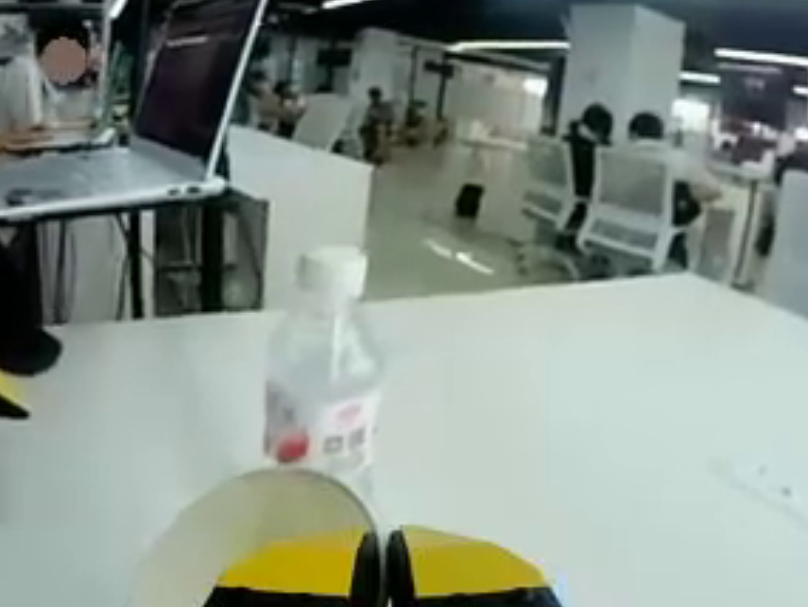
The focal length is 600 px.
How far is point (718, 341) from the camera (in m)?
0.722
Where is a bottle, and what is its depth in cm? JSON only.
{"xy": [327, 364], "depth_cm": 28.5}
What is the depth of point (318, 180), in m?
2.121
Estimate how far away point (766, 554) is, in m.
0.314
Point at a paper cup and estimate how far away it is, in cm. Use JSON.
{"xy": [256, 509], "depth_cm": 14.0}
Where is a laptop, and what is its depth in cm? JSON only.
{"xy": [168, 160], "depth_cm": 73.6}
